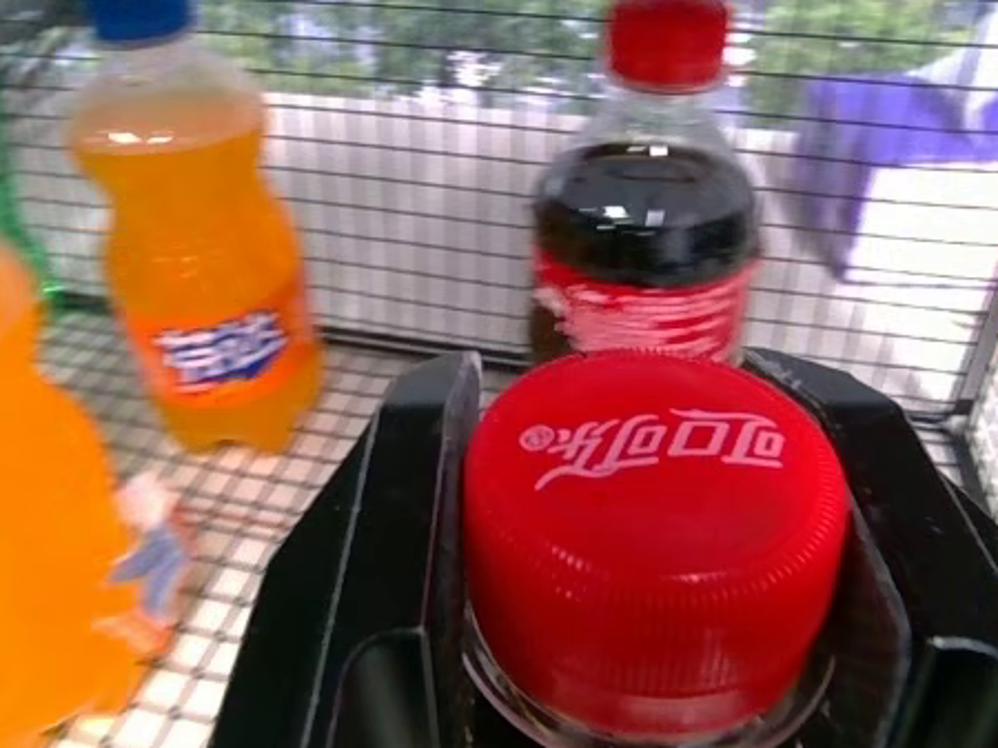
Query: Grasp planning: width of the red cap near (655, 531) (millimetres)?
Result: around 28 mm
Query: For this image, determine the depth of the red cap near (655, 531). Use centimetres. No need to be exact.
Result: around 6 cm
